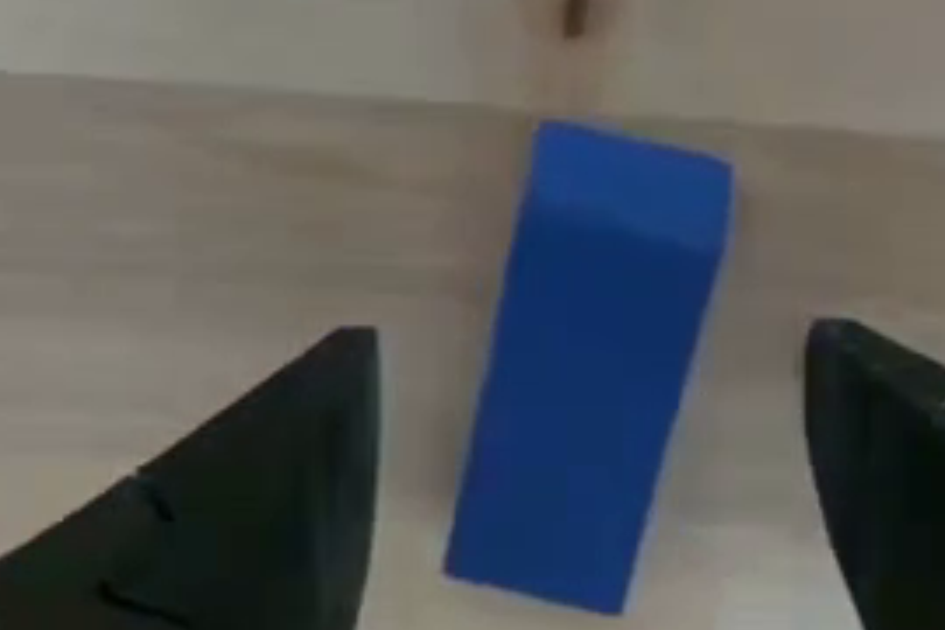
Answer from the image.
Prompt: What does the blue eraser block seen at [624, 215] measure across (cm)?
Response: ~1.8 centimetres.

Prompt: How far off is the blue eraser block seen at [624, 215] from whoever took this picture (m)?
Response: ~0.103 metres.

